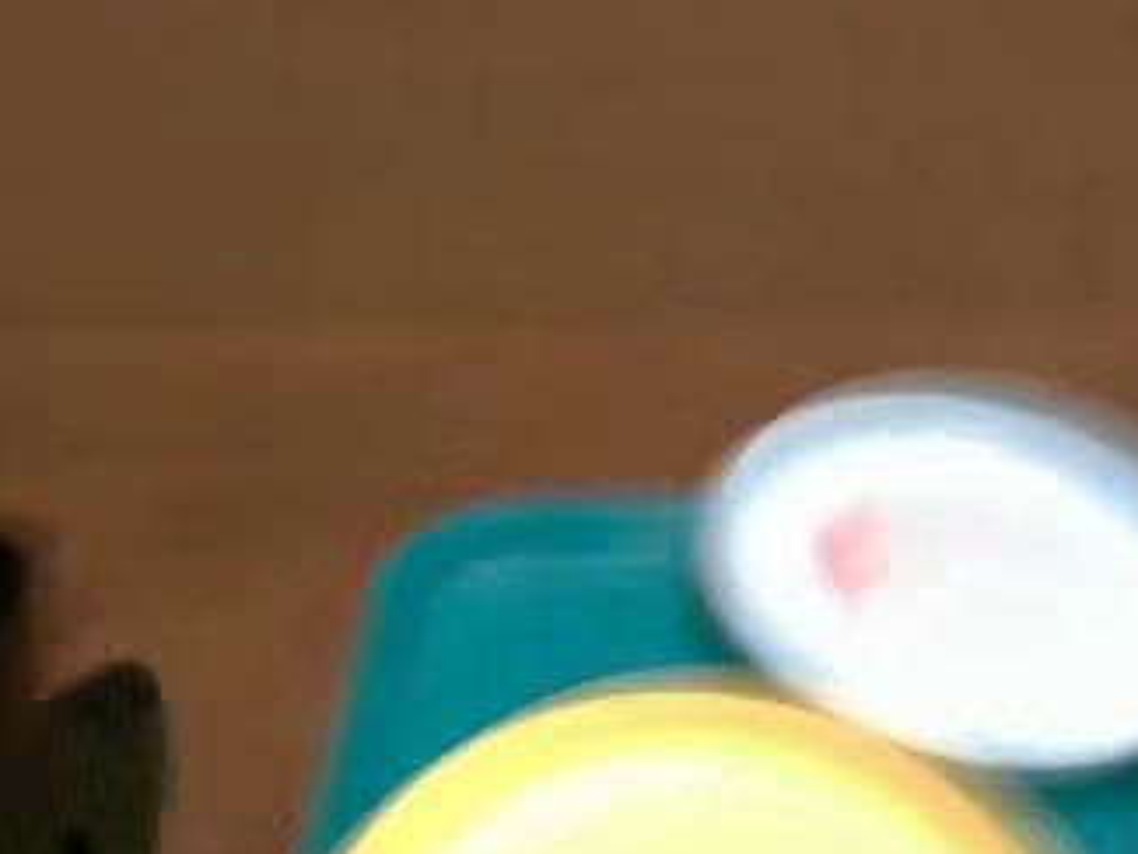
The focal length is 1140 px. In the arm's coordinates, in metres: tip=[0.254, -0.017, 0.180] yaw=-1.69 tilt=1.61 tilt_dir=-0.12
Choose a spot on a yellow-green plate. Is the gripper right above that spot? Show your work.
Yellow-green plate: at (691, 813)
Spot straight below the gripper: below the image
Error right in the image ~ 0.004 m
Error up in the image ~ 0.160 m
Image right, in the arm's axes = (cos(yaw), sin(yaw)) = (cos(-1.69), sin(-1.69)) = (-0.119, -0.993)
Image up, in the arm's axes = (-sin(yaw), cos(yaw)) = (0.993, -0.119)
Move = error right * image right + error up * image up = 0.004 * (-0.119, -0.993) + 0.160 * (0.993, -0.119) = (0.158, -0.023) m
Goal = tip + move = (0.254, -0.017) + (0.158, -0.023) = (0.412, -0.040) m
Distance to move = sqrt(0.158**2 + (-0.023)**2) = 0.160 m
Lined up (within 0.02 m)? 0.160 >= 0.02, so no
